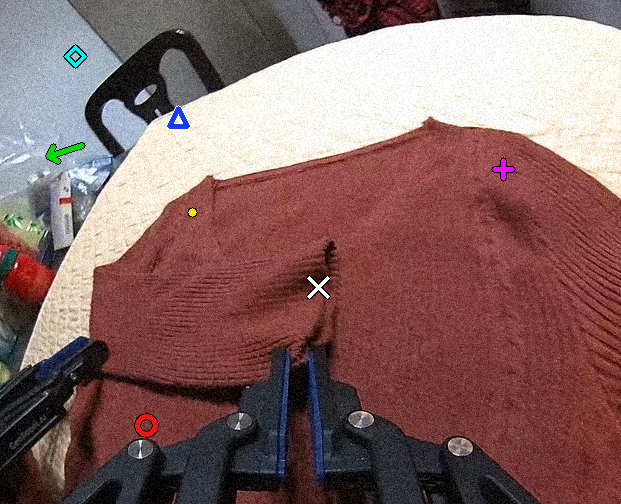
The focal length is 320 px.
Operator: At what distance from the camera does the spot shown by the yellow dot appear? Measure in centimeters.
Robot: 24.8 cm
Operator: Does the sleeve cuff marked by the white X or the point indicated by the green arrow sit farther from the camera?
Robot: the point indicated by the green arrow
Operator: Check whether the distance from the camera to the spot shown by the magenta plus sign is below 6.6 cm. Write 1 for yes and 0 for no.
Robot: 0
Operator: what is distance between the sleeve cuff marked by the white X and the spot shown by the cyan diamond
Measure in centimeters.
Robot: 121.0 cm
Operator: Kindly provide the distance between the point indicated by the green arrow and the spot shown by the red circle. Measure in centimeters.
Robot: 49.2 cm
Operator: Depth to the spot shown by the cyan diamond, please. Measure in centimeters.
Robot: 71.3 cm
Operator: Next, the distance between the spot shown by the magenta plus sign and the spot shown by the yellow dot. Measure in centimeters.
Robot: 22.3 cm
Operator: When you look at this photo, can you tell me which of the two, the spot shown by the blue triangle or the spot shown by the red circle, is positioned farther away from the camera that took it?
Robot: the spot shown by the blue triangle
